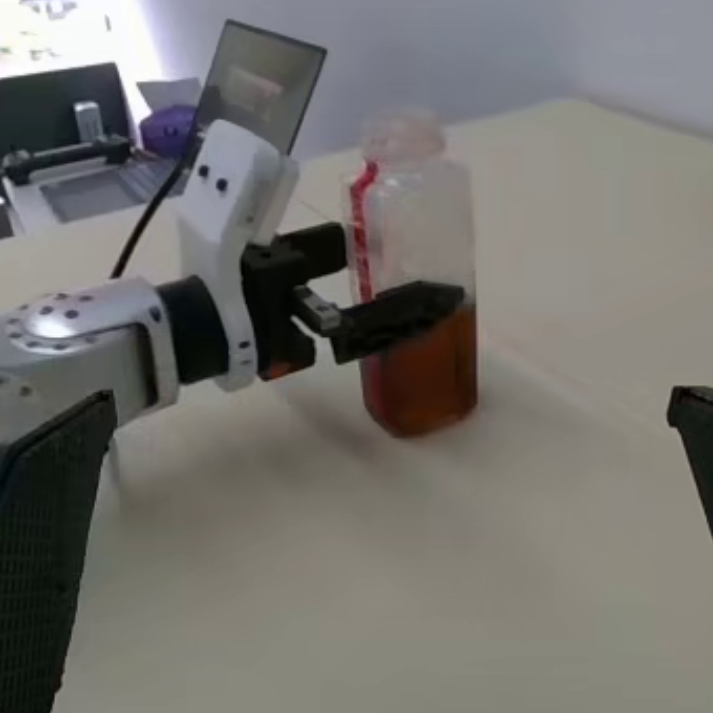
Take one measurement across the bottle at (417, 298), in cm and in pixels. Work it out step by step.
Real size ≈ 15.3 cm
Endpoints: (398, 114), (431, 431)
Size in pixels = sqrt((431 - 398)^2 + (431 - 114)^2) = 319 px
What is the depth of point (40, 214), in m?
0.927
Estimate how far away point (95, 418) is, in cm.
9.9
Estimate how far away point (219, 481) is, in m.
0.387
